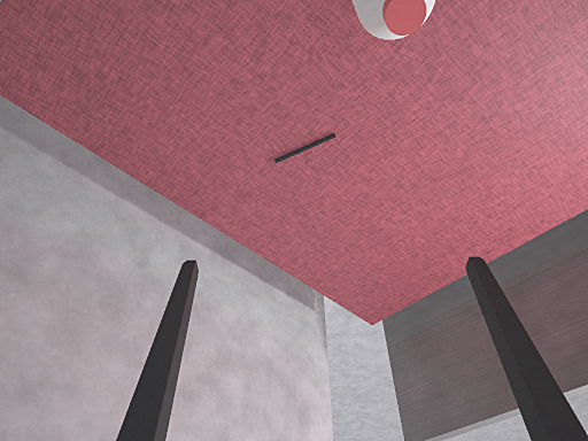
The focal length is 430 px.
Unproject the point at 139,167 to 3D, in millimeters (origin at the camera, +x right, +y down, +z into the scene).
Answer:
(-204, -70, 561)

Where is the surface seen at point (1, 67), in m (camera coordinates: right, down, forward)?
(-0.324, -0.170, 0.471)

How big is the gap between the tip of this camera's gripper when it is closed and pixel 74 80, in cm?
48.0

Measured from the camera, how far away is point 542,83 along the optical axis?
1.589 feet

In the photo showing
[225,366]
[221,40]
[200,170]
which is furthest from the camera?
[225,366]

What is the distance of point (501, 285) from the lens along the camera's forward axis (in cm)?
71.2

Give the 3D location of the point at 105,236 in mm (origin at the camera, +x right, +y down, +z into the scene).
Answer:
(-287, 24, 645)

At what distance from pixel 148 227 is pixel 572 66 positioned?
63.3 cm

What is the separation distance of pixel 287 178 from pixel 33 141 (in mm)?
401

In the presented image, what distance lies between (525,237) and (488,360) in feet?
0.651

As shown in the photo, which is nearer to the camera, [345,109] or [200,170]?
[345,109]

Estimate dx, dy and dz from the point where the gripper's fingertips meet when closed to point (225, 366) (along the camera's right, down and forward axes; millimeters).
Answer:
(-118, 219, 553)

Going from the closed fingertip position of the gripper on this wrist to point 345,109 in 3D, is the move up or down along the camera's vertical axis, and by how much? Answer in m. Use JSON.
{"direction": "up", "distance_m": 0.144}

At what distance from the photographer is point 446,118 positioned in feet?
1.688

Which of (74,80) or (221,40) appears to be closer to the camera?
(221,40)

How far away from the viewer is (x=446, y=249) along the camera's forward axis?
667 mm

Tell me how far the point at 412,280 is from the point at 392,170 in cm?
23.7

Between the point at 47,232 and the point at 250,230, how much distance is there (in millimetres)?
278

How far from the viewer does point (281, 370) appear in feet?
2.470

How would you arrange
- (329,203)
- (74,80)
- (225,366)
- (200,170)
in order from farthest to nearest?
(225,366) → (329,203) → (200,170) → (74,80)

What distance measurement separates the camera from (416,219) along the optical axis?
62.5 cm

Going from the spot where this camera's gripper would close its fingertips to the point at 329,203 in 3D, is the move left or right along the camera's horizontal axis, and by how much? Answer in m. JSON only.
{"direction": "right", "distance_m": 0.039}

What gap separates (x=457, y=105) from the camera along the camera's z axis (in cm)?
50.2

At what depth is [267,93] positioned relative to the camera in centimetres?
49.2

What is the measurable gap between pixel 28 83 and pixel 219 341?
447 mm

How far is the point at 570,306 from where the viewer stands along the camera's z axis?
614 mm
